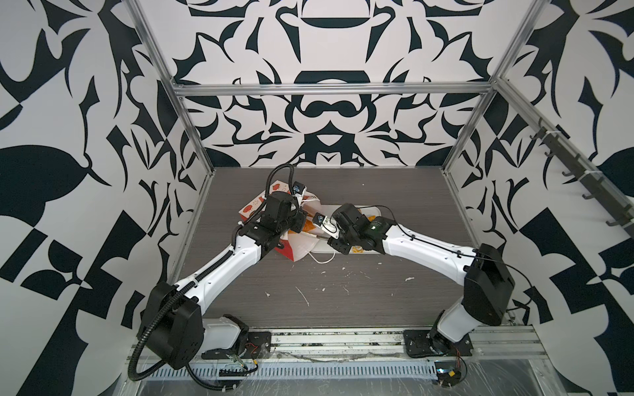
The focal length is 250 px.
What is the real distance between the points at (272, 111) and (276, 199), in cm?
56.6
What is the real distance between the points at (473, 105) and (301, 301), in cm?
101.4
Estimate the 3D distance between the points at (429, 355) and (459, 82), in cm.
95.0
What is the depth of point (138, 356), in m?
0.358
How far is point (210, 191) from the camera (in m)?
1.185
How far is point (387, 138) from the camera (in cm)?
116.0
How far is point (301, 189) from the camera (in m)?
0.735
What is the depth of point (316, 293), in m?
0.856
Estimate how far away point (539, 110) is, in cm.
76.4
